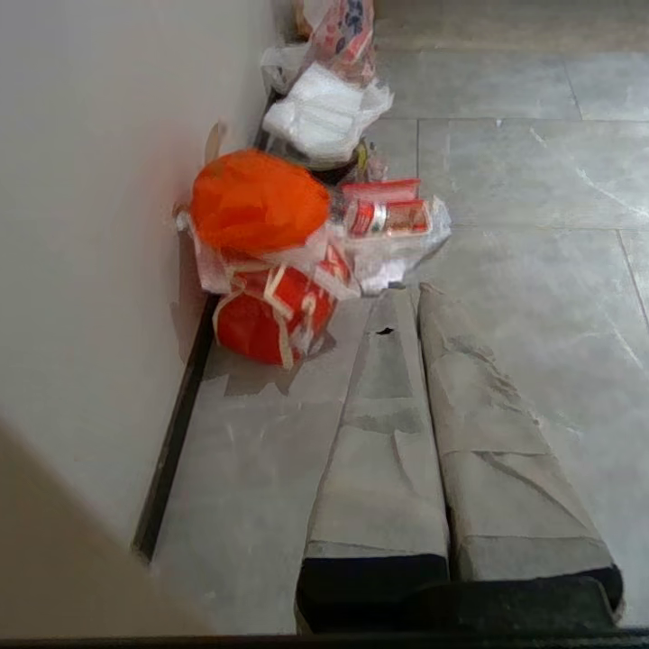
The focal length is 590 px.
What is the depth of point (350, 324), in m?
1.032
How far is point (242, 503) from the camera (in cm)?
82.4
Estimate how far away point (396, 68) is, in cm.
161.5
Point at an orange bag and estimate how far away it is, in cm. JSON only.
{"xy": [260, 205], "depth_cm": 77.6}
